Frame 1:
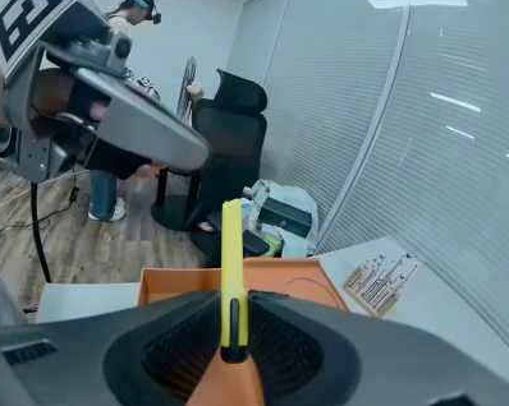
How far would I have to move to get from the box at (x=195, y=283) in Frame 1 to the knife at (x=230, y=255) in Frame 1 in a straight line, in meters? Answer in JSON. {"answer_m": 0.16}
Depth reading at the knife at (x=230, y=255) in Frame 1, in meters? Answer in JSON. {"answer_m": 0.13}
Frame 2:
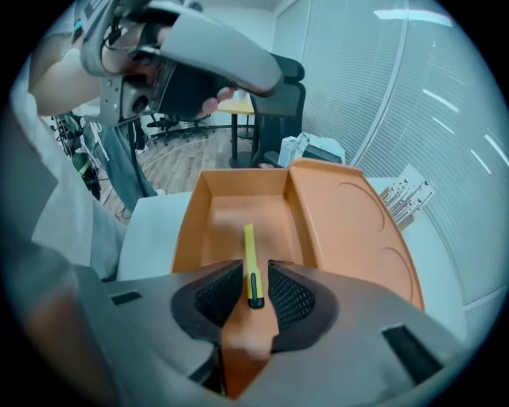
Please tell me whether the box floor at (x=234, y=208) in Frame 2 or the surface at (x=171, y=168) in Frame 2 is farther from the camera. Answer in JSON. {"answer": "surface at (x=171, y=168) in Frame 2"}
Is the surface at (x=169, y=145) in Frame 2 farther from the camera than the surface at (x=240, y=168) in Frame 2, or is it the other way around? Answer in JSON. {"answer": "surface at (x=169, y=145) in Frame 2"}
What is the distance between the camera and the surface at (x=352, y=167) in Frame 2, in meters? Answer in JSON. {"answer_m": 0.17}
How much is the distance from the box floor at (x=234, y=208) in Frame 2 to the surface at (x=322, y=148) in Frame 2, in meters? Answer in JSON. {"answer_m": 0.87}
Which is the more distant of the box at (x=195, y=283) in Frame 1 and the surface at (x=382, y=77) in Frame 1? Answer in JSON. {"answer": "surface at (x=382, y=77) in Frame 1"}
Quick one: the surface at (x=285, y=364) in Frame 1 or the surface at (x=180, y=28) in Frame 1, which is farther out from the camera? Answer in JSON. {"answer": "surface at (x=180, y=28) in Frame 1"}
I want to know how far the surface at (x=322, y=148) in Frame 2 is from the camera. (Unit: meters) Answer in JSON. {"answer_m": 0.76}
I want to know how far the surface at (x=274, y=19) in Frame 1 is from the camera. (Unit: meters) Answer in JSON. {"answer_m": 1.34}
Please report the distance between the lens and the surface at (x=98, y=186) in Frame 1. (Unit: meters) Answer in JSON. {"answer_m": 1.14}
